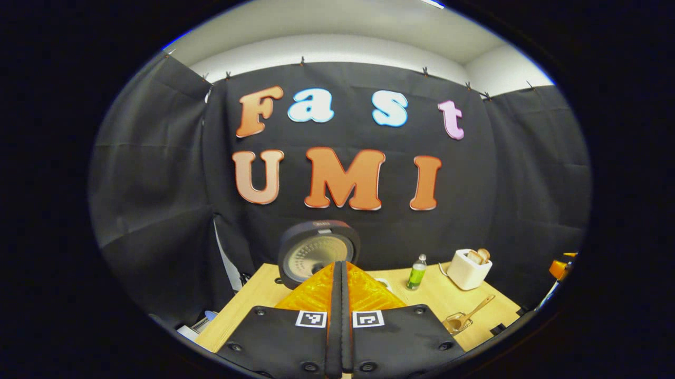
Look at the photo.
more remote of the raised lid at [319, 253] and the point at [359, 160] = the point at [359, 160]
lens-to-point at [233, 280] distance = 38 inches
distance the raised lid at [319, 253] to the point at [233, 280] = 43 inches
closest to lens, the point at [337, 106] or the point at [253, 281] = the point at [253, 281]
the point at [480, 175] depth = 30 inches
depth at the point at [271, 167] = 32 inches
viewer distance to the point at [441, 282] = 23 inches
